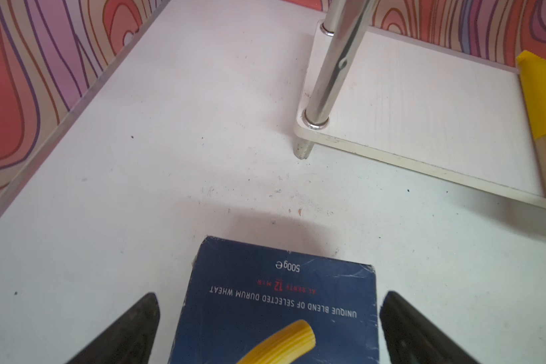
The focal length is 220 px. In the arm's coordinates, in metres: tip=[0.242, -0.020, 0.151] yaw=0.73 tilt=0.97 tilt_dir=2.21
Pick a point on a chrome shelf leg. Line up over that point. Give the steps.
Chrome shelf leg: pixel (330, 70)
Going straight down, the gripper lands at: (252, 309)
Error right in the image: about 0.056 m
Error up in the image: about 0.165 m
Image right, in the arm's axes = (cos(yaw), sin(yaw)) = (cos(0.73), sin(0.73)) = (0.745, 0.667)
Image up, in the arm's axes = (-sin(yaw), cos(yaw)) = (-0.667, 0.745)
Move = error right * image right + error up * image up = 0.056 * (0.745, 0.667) + 0.165 * (-0.667, 0.745) = (-0.068, 0.160) m
Goal = tip + move = (0.242, -0.020) + (-0.068, 0.160) = (0.174, 0.140) m
Length of the move = sqrt((-0.068)^2 + 0.160^2) = 0.174 m
Lined up already (within 0.02 m)? 0.174 >= 0.02, so no
